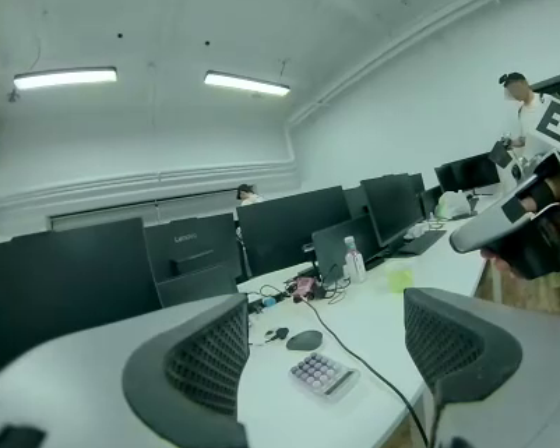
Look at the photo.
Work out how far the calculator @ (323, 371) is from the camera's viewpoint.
16.0 in
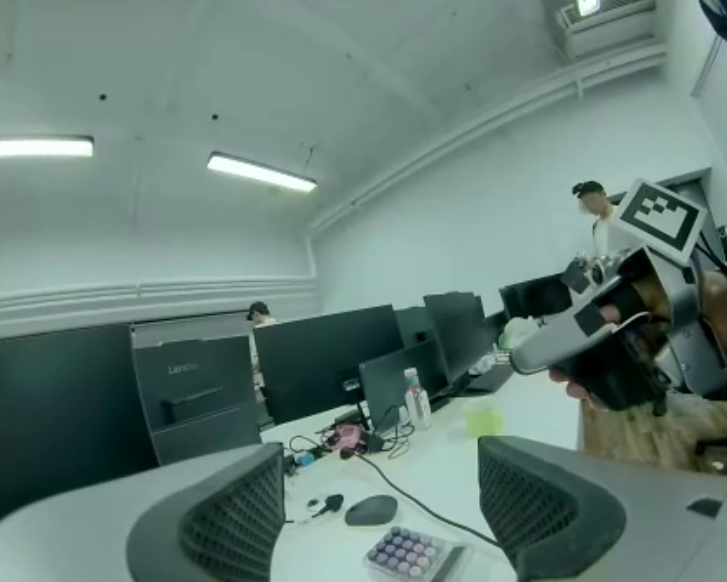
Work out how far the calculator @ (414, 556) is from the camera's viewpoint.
10.1 in
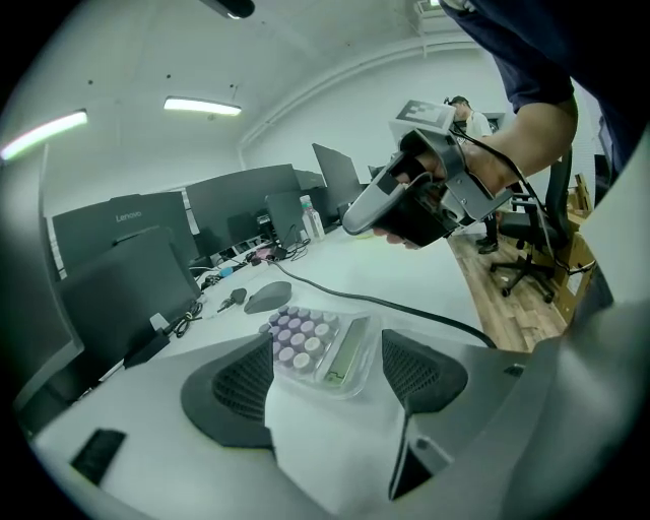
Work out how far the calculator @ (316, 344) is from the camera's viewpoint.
5.3 in
